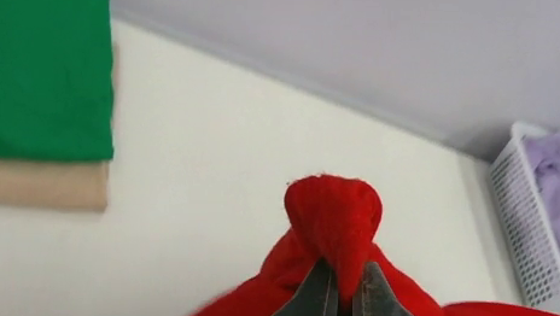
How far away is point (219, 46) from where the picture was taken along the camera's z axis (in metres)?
0.734

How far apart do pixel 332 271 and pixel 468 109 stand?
789mm

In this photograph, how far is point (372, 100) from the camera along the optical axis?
2.715 feet

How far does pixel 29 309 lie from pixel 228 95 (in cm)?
35.1

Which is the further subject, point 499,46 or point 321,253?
point 499,46

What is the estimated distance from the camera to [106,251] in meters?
0.510

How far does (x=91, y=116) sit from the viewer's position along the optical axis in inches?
20.83

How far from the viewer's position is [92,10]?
59.2 cm

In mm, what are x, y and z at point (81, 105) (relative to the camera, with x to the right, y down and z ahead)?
(-186, -48, 531)

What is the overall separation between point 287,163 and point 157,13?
249 mm

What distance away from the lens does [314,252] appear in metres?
0.151

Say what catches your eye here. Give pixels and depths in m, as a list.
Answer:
- cloth (333, 218): 0.142 m

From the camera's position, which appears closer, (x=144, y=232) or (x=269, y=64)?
(x=144, y=232)

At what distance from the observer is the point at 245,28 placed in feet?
2.367

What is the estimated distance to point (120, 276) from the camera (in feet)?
1.646

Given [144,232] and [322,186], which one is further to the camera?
[144,232]

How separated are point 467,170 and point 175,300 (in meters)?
0.576

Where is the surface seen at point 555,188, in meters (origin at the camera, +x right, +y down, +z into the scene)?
(0.470, 0.051, 0.833)
